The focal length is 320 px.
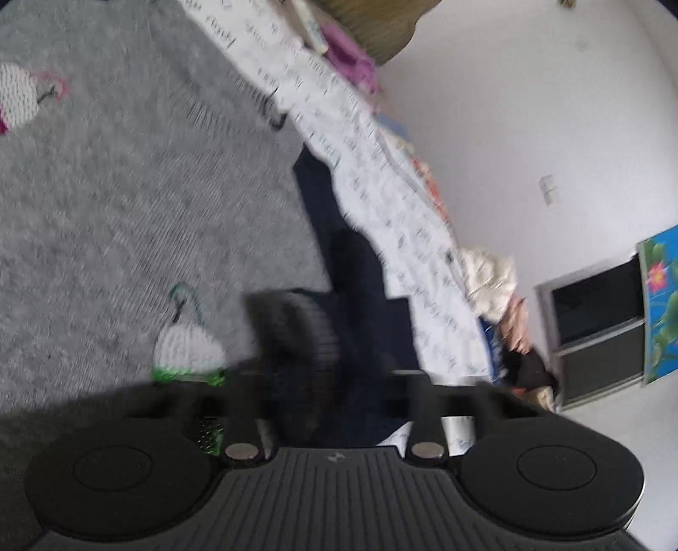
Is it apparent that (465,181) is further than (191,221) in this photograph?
Yes

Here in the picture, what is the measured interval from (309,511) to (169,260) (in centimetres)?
10.6

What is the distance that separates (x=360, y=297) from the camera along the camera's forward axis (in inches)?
7.97

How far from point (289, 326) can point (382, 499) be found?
0.11 m

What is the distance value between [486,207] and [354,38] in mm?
1221

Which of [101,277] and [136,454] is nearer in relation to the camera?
[136,454]

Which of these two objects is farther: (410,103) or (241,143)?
(410,103)

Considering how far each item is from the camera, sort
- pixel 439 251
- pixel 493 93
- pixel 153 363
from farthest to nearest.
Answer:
pixel 493 93
pixel 439 251
pixel 153 363

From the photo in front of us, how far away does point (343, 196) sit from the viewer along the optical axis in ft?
0.98

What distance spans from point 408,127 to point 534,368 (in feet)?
4.99

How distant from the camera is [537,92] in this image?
1.38 metres

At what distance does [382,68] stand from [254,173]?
199.6 cm

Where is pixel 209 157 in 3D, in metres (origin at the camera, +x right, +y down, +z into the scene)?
(-0.066, -0.066, 0.149)

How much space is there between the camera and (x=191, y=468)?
0.166 feet

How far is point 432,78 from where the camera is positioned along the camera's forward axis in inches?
62.59

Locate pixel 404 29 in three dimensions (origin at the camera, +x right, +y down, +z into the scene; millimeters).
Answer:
(362, -1333, 1252)

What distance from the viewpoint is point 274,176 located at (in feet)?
0.65

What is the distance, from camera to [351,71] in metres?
0.64

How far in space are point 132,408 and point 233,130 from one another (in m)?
0.16

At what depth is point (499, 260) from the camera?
0.77 metres

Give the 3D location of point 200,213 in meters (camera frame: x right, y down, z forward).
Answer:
(-0.062, -0.032, 0.135)

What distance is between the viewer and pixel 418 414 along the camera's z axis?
2.97 inches

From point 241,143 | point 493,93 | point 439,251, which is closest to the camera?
point 241,143
